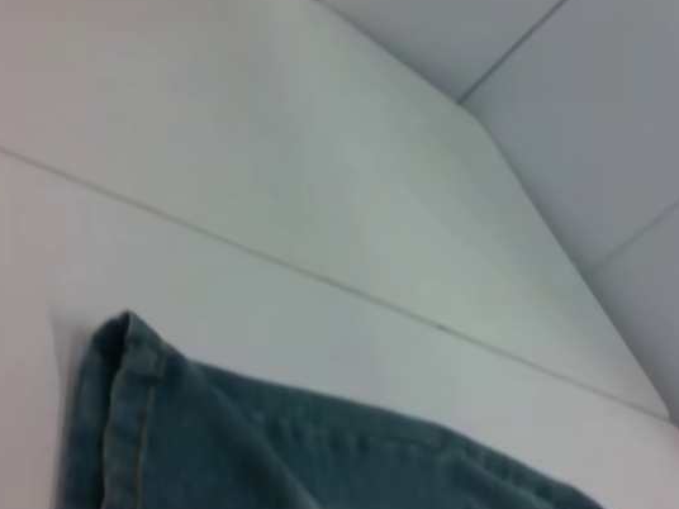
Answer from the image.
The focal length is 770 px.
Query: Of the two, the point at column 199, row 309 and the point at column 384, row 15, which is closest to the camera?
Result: The point at column 199, row 309
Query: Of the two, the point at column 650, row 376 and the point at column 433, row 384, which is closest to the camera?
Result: The point at column 433, row 384
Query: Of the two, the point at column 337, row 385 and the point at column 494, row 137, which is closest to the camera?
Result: The point at column 337, row 385
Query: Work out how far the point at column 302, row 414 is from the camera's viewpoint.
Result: Approximately 39.9cm
